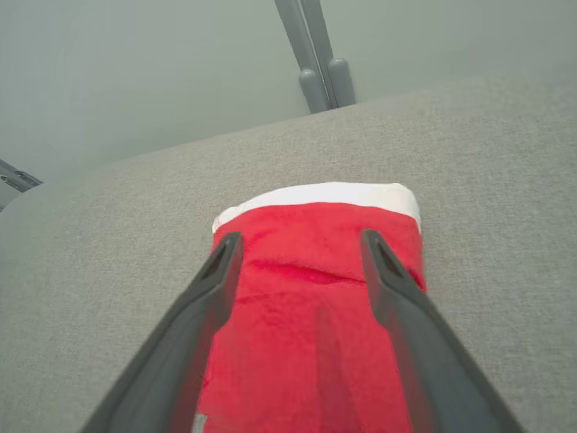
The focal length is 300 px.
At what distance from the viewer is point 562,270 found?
183 millimetres

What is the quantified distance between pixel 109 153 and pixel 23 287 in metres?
0.461

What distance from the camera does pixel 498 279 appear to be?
7.59 inches

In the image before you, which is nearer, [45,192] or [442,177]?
[442,177]

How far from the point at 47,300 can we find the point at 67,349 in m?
0.088

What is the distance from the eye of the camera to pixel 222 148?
377mm

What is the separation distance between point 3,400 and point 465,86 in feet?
1.866

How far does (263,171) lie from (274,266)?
14.4 cm

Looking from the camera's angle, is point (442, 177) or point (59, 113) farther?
point (59, 113)

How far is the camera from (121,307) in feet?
0.964

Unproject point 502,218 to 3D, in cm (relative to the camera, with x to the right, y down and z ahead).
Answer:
(15.5, 0.2, 21.1)

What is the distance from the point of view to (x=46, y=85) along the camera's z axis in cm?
60.0

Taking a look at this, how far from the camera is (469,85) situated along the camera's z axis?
0.287 metres

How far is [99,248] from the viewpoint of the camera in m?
0.355

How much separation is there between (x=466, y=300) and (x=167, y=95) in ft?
2.058

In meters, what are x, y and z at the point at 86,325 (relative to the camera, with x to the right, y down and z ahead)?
(-0.207, 0.111, 0.299)

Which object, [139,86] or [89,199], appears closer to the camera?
[89,199]

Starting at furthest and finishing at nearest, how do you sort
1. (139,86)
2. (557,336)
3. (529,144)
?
1. (139,86)
2. (529,144)
3. (557,336)

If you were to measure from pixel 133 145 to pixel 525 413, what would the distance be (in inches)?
31.87

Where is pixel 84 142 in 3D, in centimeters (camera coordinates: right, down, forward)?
(-50.4, -18.2, 72.1)

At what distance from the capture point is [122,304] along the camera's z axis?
0.295 m

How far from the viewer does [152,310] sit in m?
0.278

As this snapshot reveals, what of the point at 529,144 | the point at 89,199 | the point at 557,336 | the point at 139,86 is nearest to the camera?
the point at 557,336
